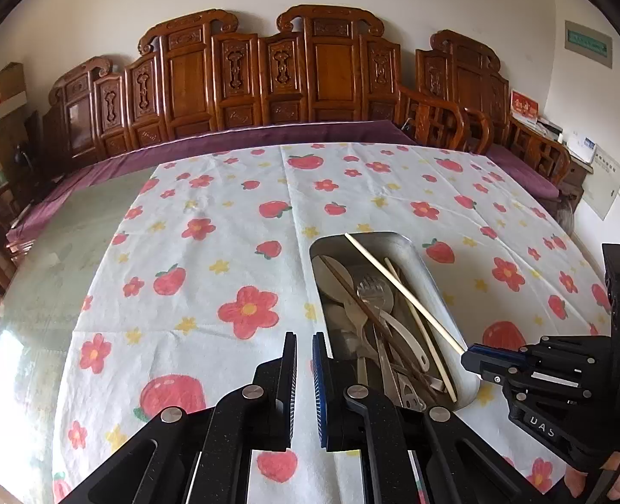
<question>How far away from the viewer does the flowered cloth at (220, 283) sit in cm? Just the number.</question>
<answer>31.1</answer>
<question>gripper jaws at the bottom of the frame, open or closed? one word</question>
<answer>Open</answer>
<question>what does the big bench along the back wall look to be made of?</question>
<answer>dark brown wood</answer>
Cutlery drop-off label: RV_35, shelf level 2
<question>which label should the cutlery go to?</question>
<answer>RV_35</answer>
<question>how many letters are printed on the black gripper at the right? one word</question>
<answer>Three</answer>
